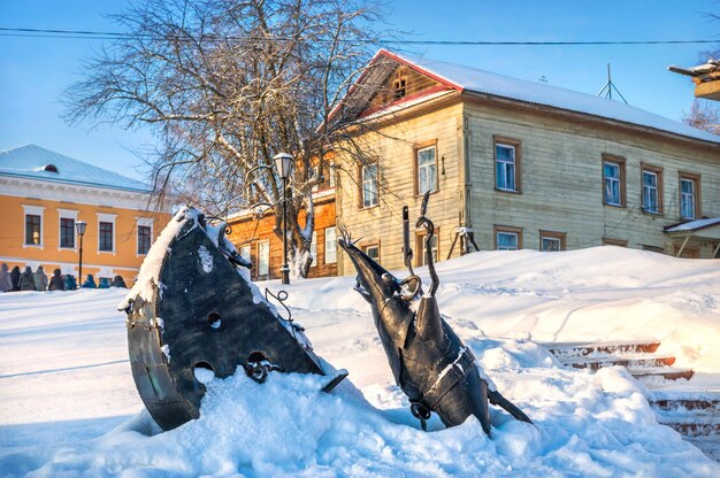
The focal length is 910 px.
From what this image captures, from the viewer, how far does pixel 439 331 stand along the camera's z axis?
5.73 m

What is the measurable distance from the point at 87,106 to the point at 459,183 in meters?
10.5

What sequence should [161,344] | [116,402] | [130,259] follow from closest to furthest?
[161,344] < [116,402] < [130,259]

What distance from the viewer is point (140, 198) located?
51781mm

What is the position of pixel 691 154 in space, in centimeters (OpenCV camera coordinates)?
(1189, -303, 3275)

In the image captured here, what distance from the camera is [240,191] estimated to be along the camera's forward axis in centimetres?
2441

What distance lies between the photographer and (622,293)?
1498 centimetres

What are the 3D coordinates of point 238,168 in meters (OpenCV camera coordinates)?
(-3.23, -1.88, 24.34)

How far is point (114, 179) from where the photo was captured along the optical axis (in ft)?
170

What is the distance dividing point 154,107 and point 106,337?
538 inches

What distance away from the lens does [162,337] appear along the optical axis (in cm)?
506

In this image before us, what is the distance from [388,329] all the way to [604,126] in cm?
2549

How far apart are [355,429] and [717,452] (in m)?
4.13

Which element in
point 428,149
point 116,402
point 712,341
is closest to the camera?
point 116,402

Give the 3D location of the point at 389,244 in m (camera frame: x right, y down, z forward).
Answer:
(0.93, 0.16, 28.88)

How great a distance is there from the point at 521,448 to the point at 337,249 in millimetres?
25608

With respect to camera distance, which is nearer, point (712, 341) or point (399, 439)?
point (399, 439)

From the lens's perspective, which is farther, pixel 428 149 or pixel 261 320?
pixel 428 149

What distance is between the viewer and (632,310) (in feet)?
41.2

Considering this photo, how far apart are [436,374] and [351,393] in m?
0.54

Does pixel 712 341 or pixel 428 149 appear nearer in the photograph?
pixel 712 341

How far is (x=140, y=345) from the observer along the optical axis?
5.19 meters

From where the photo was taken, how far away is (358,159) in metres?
25.4
